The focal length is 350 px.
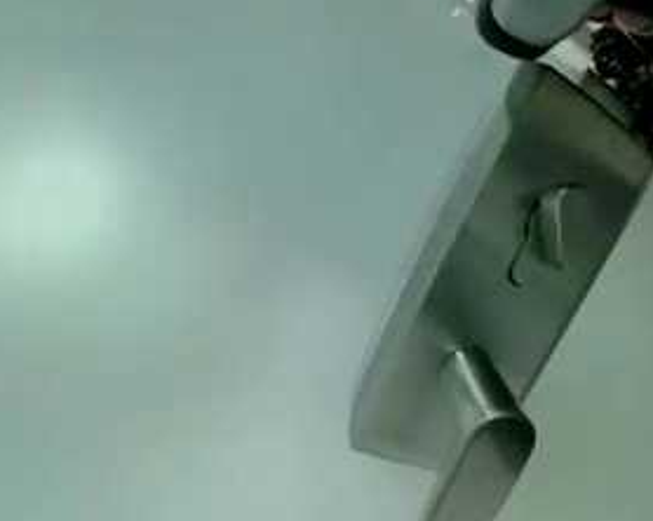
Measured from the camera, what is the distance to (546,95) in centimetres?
12.8

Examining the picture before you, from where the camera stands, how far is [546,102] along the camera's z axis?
5.06 inches

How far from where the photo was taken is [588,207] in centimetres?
12.6

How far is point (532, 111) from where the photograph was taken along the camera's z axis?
0.428 feet
